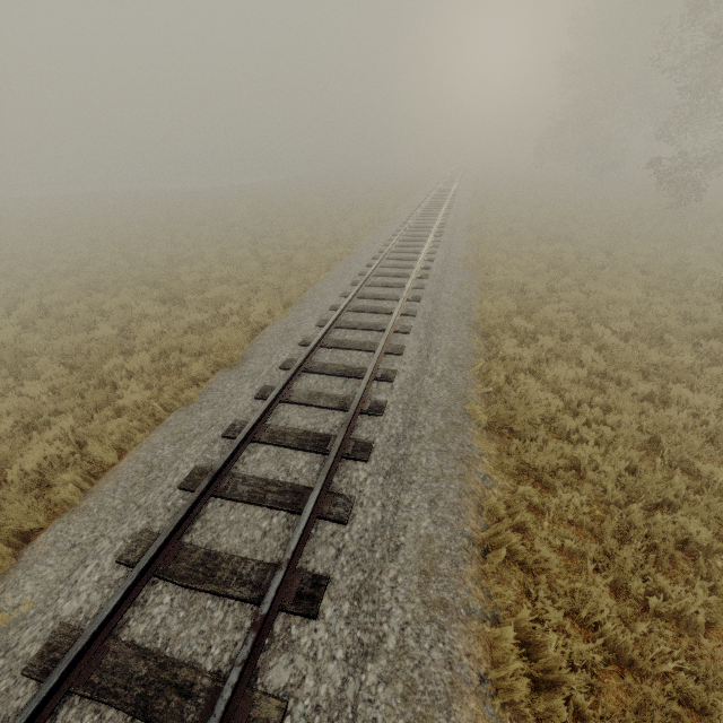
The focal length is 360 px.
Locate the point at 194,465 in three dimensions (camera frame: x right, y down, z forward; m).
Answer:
(-2.54, 1.59, 5.51)

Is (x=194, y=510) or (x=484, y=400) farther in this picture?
(x=484, y=400)

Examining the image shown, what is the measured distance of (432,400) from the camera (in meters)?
6.93

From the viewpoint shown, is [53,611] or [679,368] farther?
[679,368]

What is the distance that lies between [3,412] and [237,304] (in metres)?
6.00

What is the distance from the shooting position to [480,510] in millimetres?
5070

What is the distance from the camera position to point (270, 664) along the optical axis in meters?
3.36

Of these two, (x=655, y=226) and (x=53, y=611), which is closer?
(x=53, y=611)

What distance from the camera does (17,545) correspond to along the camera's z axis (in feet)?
16.6

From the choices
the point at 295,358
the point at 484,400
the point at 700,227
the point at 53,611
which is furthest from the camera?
the point at 700,227

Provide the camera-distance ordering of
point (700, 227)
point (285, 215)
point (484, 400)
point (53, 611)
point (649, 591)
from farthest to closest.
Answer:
point (285, 215) → point (700, 227) → point (484, 400) → point (649, 591) → point (53, 611)

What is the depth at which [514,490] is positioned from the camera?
5.64m

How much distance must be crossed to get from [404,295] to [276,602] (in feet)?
27.9

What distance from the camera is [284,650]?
3455mm

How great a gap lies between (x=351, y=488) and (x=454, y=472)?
158cm

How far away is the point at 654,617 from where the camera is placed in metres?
4.04

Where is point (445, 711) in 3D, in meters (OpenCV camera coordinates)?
(0.74, 3.07, 3.17)

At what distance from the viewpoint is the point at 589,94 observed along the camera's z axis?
30984mm

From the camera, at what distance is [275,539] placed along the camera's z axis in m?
4.43

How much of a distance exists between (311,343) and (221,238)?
52.7 ft

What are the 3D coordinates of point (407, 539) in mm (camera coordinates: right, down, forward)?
(573, 2230, 4531)
